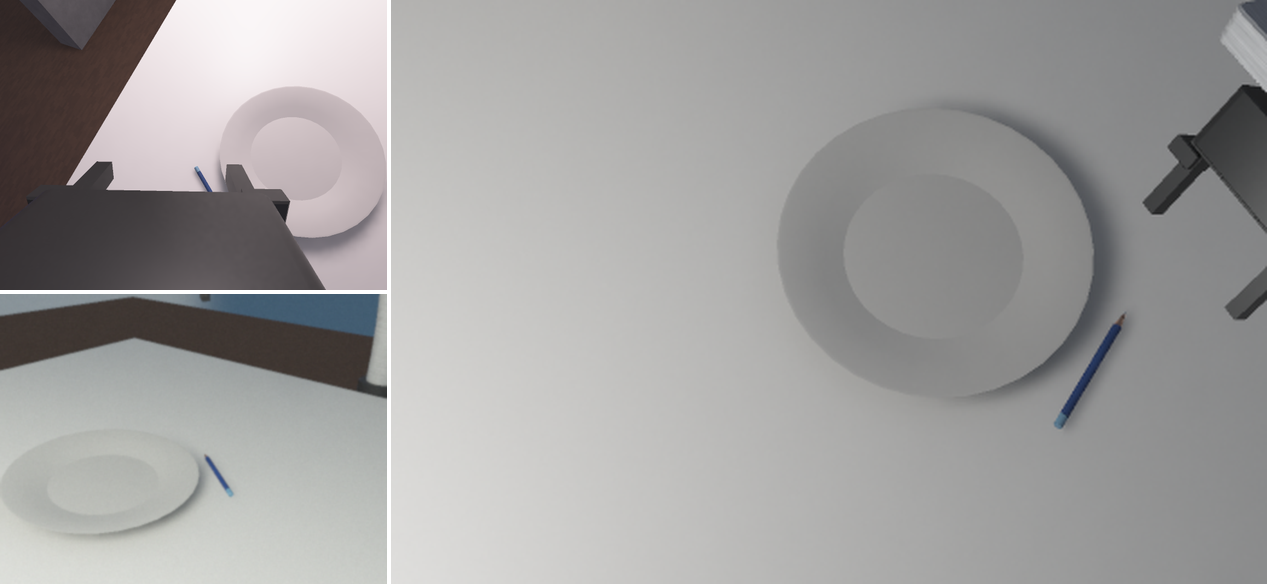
- Quick one: depth of the plate at [308, 157] in inches?
- roughly 15 in
- Distance of pixel [125, 158] from the lens in inches?
- roughly 17 in
- How much distance separates the camera from pixel [129, 12] in inches?
- roughly 60 in
- What's the camera depth reading for pixel [26, 148] in inches?
- roughly 51 in
- Compared to pixel [352, 230], how much farther from the lens is pixel [125, 133] in inches?
- roughly 4 in
- Farther one, pixel [352, 80] or pixel [102, 37]?
- pixel [102, 37]
